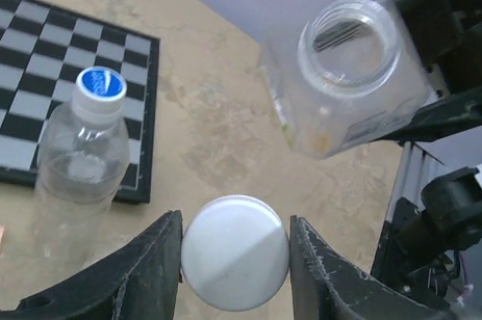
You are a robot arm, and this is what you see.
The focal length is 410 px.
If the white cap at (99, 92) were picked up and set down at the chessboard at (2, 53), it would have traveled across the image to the left.
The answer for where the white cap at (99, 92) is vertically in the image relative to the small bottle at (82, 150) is up.
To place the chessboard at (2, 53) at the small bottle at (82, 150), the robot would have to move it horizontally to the right in the image.
